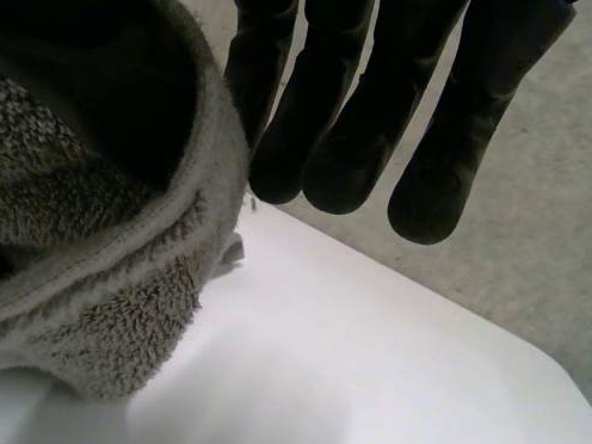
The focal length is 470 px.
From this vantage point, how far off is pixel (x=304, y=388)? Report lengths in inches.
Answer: 11.0 inches
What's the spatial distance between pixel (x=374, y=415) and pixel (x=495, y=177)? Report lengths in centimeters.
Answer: 45.4 centimeters
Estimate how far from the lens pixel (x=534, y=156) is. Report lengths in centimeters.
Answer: 62.8 centimeters
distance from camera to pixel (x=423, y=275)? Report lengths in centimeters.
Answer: 68.2 centimeters
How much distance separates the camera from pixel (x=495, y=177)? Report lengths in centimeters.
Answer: 64.2 centimeters
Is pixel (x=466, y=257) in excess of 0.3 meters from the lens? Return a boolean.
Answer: true
